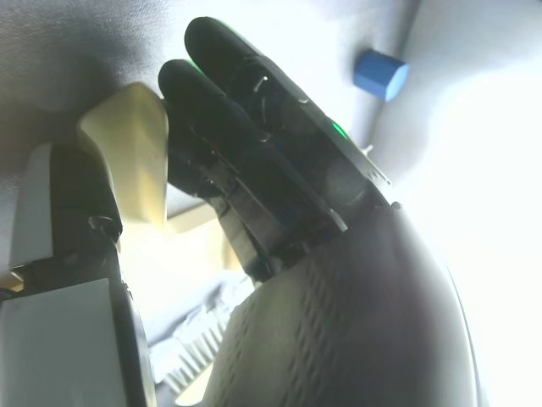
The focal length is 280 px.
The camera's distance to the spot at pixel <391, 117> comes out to 36.4 cm.
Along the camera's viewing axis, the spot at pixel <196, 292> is 26.7 cm out.
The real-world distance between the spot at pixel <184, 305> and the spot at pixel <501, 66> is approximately 38.6 cm.
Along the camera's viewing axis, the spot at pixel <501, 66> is 27.0 cm out.
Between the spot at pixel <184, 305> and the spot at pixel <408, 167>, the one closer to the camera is the spot at pixel <184, 305>.
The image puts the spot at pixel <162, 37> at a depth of 11.7 cm.
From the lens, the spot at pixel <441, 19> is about 27.6 cm away.
